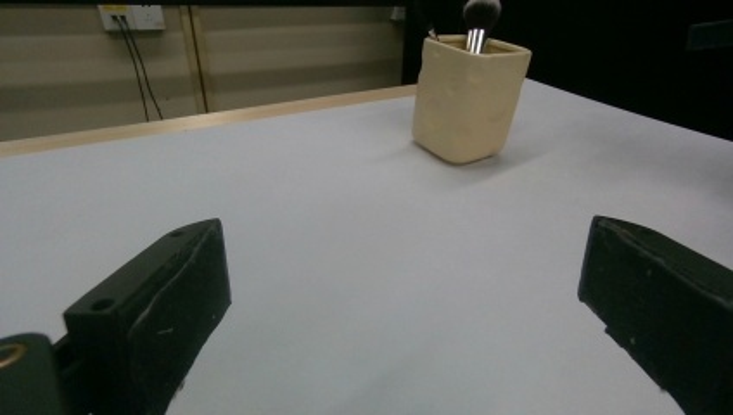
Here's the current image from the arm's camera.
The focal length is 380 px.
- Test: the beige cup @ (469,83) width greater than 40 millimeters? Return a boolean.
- True
